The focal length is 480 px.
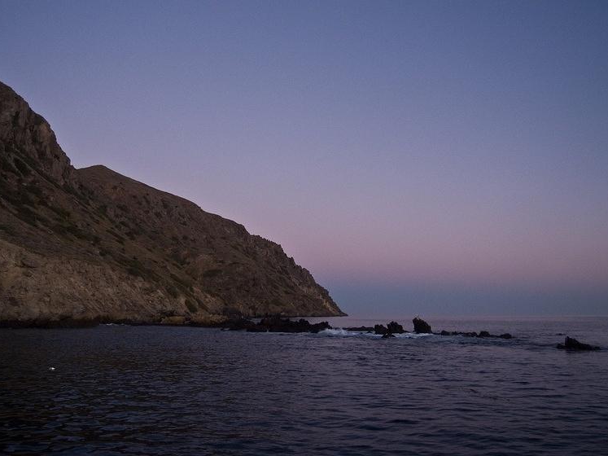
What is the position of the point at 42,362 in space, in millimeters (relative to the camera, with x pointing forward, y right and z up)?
(33147, -18032, -9303)

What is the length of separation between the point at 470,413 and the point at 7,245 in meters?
70.1

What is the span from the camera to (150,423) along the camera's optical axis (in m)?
18.4

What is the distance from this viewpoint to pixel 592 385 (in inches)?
1186

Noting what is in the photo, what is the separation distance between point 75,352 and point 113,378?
566 inches

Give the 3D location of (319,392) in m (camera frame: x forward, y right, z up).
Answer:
(26.51, 0.85, -9.04)

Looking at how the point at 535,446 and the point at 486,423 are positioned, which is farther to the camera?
the point at 486,423

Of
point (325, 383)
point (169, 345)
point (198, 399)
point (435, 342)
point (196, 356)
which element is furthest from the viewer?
point (435, 342)

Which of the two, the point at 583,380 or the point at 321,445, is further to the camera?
the point at 583,380

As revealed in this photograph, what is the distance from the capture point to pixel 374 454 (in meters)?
15.2

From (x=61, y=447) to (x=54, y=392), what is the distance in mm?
9575

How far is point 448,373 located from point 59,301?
62069 mm

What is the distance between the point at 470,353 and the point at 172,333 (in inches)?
1726

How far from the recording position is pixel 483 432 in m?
18.3

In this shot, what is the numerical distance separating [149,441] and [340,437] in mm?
6550

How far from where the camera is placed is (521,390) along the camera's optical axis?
28.0m

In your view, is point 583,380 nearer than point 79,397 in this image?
No

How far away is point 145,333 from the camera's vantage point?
228 feet

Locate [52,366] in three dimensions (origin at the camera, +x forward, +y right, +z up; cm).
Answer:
(3151, -1650, -911)

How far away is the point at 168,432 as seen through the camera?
17.2 m

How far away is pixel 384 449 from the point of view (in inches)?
625

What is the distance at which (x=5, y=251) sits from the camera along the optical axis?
68650 millimetres

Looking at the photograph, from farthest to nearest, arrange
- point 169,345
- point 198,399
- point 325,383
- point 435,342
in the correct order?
point 435,342
point 169,345
point 325,383
point 198,399
